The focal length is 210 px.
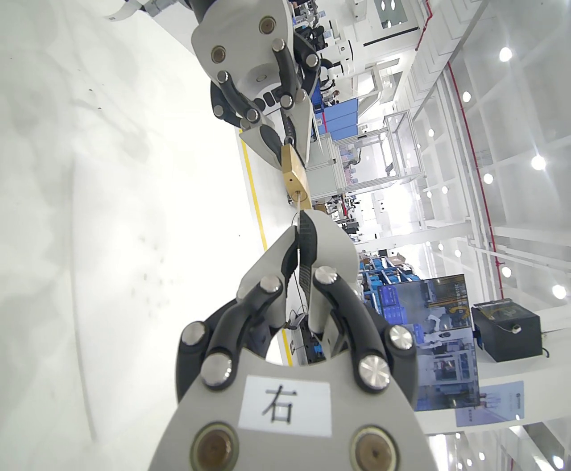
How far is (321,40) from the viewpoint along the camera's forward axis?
11.123ft

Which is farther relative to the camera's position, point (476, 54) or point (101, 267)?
point (476, 54)

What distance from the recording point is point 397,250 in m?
6.470

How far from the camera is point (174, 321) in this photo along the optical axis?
11.50 inches

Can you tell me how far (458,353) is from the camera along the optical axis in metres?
1.925

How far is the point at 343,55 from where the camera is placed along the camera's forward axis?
3.653 meters

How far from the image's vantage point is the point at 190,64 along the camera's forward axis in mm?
436

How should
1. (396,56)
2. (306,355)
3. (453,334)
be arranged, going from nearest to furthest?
(453,334) < (306,355) < (396,56)

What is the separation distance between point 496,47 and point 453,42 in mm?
855

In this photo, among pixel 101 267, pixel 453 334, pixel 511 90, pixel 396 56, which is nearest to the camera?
pixel 101 267

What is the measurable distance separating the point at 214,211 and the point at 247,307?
381 mm

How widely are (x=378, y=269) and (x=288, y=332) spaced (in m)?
3.865

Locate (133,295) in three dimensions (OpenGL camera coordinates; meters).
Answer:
(-0.189, -0.086, -0.248)

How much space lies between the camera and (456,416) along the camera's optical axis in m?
2.412

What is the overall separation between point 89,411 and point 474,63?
6.599m

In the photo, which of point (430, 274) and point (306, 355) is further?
point (430, 274)

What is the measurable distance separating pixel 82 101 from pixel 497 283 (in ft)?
21.016

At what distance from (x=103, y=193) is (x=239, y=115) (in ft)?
0.665

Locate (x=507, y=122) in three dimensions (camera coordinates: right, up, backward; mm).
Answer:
(4027, 1877, -3593)

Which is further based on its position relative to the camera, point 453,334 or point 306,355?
point 306,355

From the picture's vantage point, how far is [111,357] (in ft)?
0.691

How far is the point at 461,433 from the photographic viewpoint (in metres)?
2.501

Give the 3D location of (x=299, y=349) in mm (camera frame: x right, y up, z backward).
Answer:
(141, -1531, -2571)
